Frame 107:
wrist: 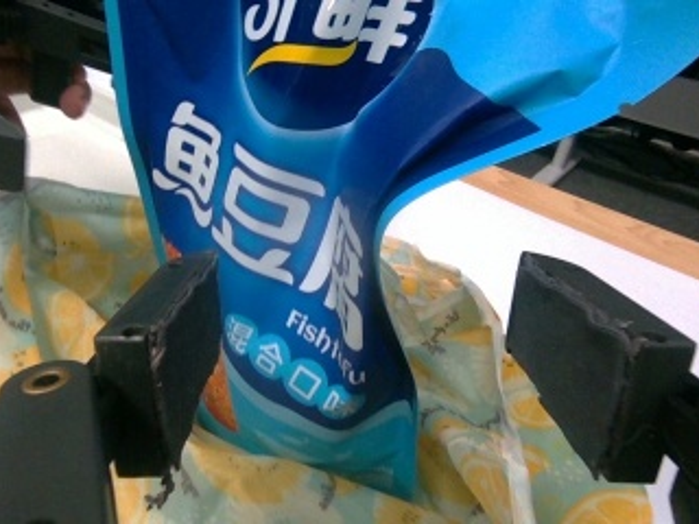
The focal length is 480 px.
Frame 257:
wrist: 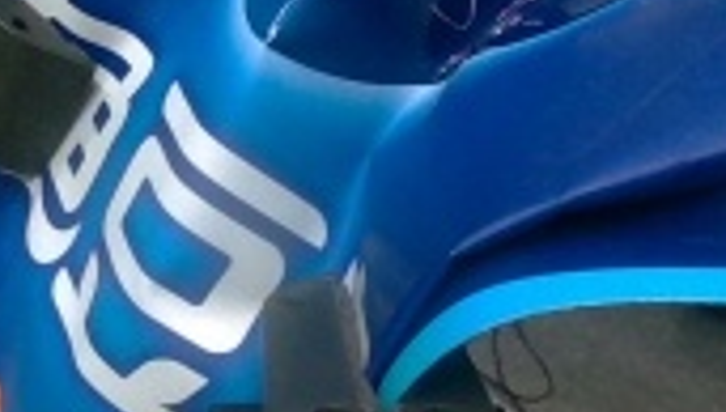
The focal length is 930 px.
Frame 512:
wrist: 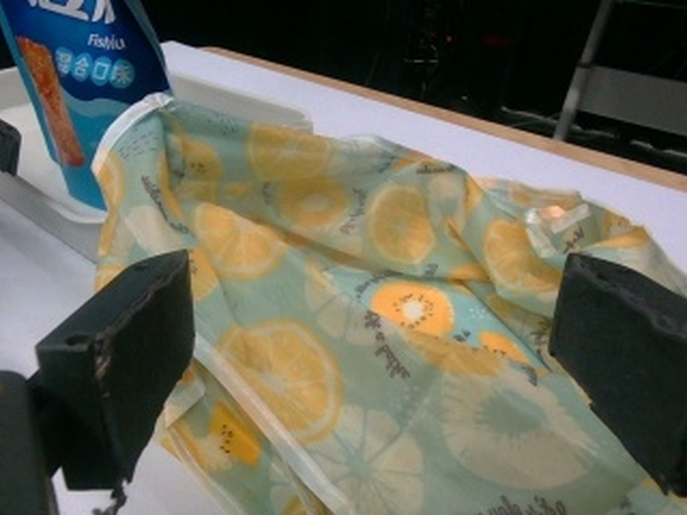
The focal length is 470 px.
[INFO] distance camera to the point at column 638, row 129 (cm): 184.5
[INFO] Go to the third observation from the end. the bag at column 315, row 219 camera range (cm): 14.6
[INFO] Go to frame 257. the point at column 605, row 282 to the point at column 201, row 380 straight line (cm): 5.7
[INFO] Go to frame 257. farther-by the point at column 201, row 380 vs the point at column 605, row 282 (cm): 2.8
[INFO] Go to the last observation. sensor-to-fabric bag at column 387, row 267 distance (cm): 28.2
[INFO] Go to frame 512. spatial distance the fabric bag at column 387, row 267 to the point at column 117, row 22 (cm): 20.4
